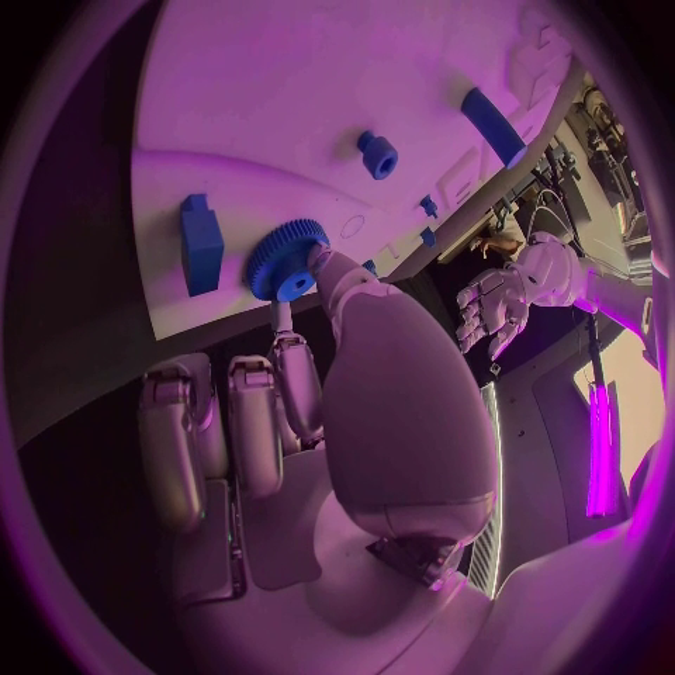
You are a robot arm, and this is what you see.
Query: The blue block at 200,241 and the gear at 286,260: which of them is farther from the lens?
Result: The gear.
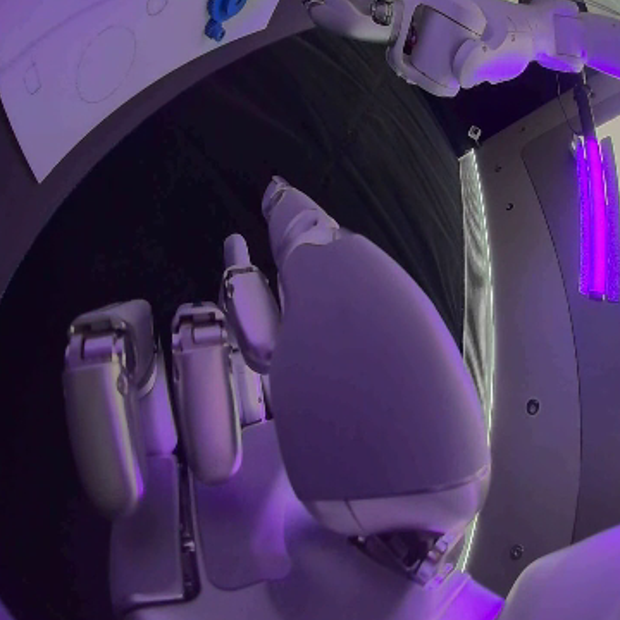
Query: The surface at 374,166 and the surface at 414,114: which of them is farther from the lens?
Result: The surface at 414,114.
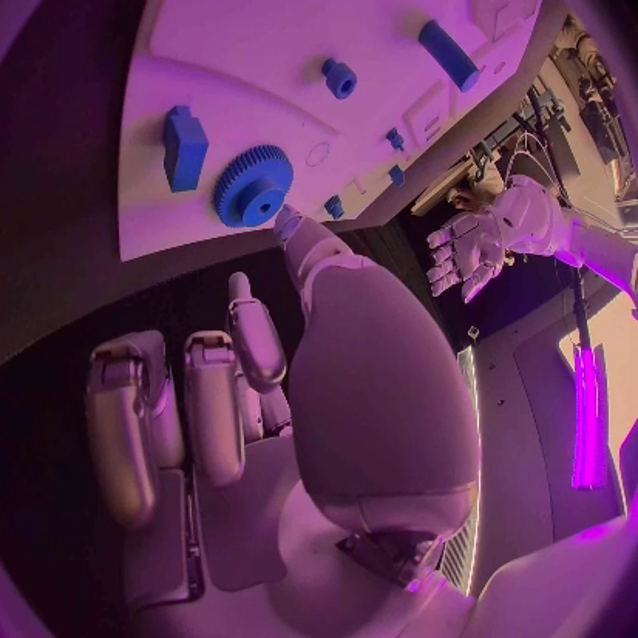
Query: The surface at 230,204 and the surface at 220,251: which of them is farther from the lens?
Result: The surface at 220,251.
